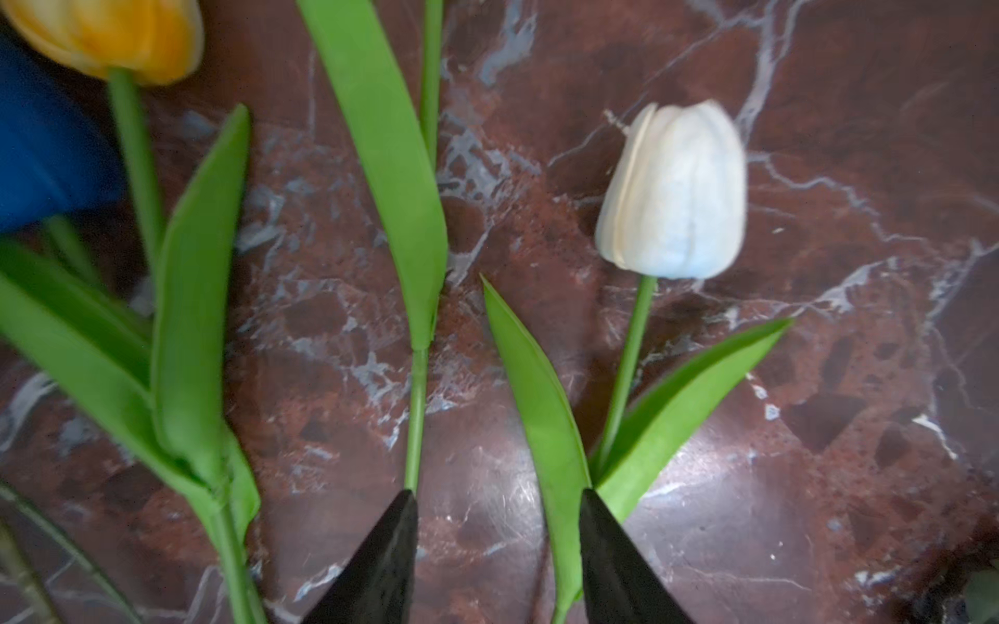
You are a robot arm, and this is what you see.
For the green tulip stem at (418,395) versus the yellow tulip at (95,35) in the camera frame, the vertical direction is down.
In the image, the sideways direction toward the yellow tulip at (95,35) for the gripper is left.
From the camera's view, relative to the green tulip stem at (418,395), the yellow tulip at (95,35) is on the left.
